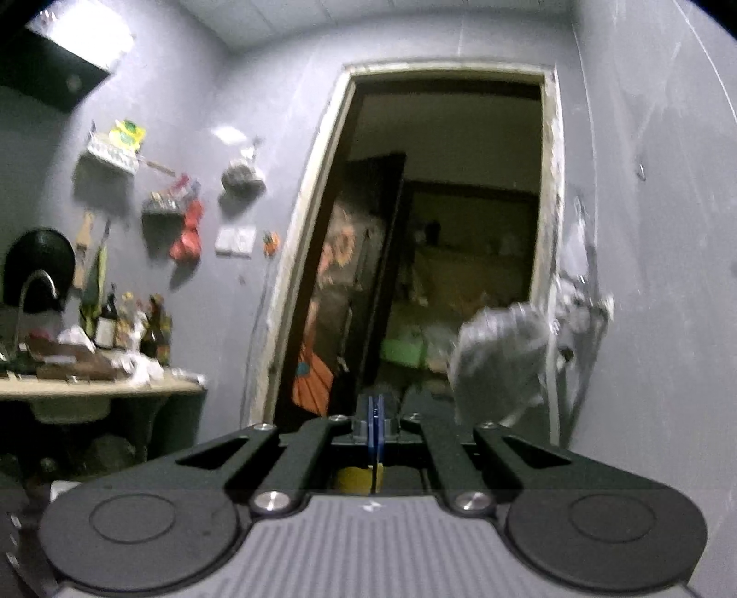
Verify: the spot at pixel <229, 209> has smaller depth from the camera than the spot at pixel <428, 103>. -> Yes.
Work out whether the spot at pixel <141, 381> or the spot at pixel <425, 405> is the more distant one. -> spot at pixel <425, 405>
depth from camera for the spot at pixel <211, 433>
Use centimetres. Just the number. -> 104.6
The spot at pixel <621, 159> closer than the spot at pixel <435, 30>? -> Yes.
